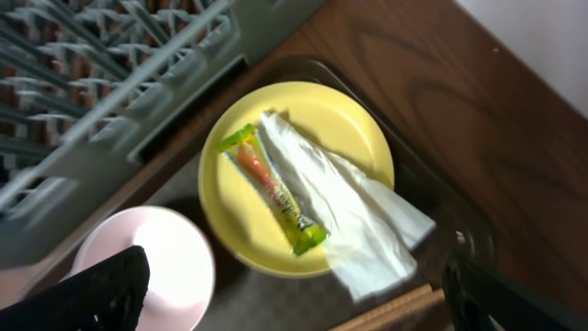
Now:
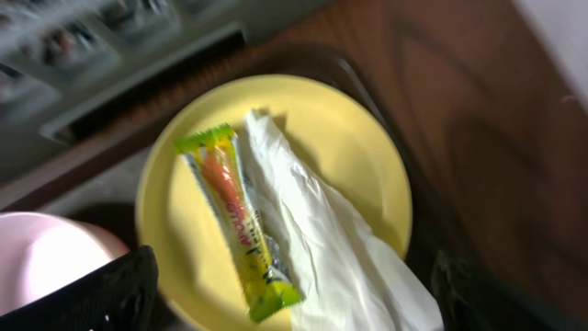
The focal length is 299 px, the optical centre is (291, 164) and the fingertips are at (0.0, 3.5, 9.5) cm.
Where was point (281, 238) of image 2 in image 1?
[303, 196]
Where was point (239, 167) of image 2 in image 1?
[264, 151]
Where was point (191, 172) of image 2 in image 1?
[231, 163]
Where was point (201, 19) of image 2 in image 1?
[218, 57]
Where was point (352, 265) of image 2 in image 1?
[357, 202]
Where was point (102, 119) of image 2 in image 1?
[159, 144]
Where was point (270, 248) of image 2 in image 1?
[298, 204]
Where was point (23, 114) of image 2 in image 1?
[119, 145]
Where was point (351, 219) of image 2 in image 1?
[350, 171]
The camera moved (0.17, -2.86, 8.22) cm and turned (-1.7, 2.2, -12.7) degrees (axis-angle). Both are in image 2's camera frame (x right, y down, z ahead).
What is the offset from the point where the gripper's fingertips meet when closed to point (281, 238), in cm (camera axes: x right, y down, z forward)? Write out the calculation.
In image 1: (303, 196)
Lens distortion: small
Without the rotation = (303, 196) rotated by (1.7, -2.2, 12.7) degrees = (285, 188)
Shift in y = 188 - 238 = -50 px
Pixels from centre = 188 - 164 = 24 px
Depth = (focal length * move down - pixels from centre * move ahead) / shift = (299 * (-2.86) - 24 * 8.22) / (-50) = (-855.14 - 197.28) / (-50) = -1052.42 / (-50) = 21.0 cm
Right of the camera = (x - centre x) * depth / focal length = (281 - 291) * 21.0 / 299 = -0.7 cm
Down from the camera = (y - centre y) * depth / focal length = (238 - 164) * 21.0 / 299 = 5.2 cm
From the fingertips = (right, down, depth) - fingertips = (-0.7, 5.2, 21.0) - (0.0, 3.5, 9.5) = (-0.7, 1.7, 11.5) cm
Between the fingers? no
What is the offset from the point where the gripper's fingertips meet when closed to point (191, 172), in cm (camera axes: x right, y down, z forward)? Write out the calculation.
In image 1: (231, 163)
Lens distortion: small
Without the rotation = (231, 163) rotated by (1.7, -2.2, 12.7) degrees = (222, 140)
Shift in y = 140 - 172 = -32 px
Pixels from centre = 140 - 164 = -24 px
Depth = (focal length * move down - pixels from centre * move ahead) / shift = (299 * (-2.86) - (-24) * 8.22) / (-32) = (-855.14 - (-197.28)) / (-32) = -657.86 / (-32) = 20.6 cm
Right of the camera = (x - centre x) * depth / focal length = (191 - 291) * 20.6 / 299 = -6.9 cm
Down from the camera = (y - centre y) * depth / focal length = (172 - 164) * 20.6 / 299 = 0.6 cm
From the fingertips = (right, down, depth) - fingertips = (-6.9, 0.6, 20.6) - (0.0, 3.5, 9.5) = (-6.9, -2.9, 11.1) cm
Between the fingers? no
